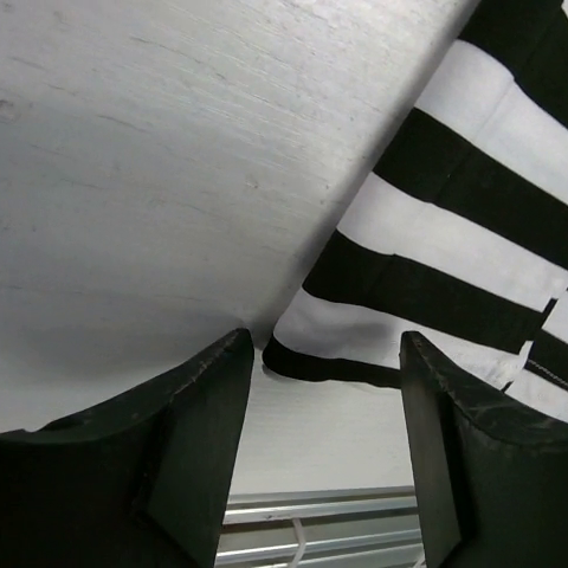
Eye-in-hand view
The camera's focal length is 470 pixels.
In the approach direction, what's the distance between the fingertips and the striped cloth @ 536,224? (in millimeters)

36 mm.

With respect to the gripper, is the striped cloth @ 536,224 located on the left or on the right?

Right.

